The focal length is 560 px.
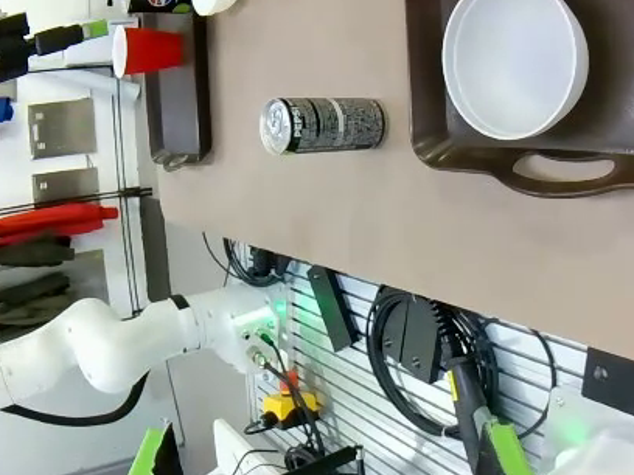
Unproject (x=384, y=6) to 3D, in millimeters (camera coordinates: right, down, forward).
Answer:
(65, -227, 521)

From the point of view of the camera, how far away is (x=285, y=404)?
1004 millimetres

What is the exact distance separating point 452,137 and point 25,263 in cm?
375.1

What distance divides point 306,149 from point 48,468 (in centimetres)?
463.4

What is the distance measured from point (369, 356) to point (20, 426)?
162.58 inches

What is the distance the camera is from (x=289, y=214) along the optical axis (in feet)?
2.388

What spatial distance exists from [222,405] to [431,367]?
310.6 centimetres

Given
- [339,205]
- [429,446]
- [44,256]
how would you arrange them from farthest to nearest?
[44,256] → [429,446] → [339,205]

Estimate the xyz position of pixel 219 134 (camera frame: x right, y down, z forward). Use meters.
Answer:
(-0.153, -0.164, 0.874)

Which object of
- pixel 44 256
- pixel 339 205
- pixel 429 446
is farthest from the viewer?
pixel 44 256

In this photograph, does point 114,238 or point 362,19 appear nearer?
point 362,19

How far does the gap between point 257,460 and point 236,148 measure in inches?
27.45

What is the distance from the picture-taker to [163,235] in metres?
4.326

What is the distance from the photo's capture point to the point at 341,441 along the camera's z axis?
98.1cm

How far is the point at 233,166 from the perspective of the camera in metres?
0.849

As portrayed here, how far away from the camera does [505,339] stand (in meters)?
0.635

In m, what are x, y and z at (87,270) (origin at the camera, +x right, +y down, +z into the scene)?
(-1.746, 0.233, 4.059)

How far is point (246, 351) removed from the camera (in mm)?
1078

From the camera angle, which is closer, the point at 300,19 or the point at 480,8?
the point at 480,8

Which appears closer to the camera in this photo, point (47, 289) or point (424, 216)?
point (424, 216)

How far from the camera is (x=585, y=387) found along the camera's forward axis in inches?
20.72

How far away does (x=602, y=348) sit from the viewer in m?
0.374

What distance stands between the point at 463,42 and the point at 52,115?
12.875 feet
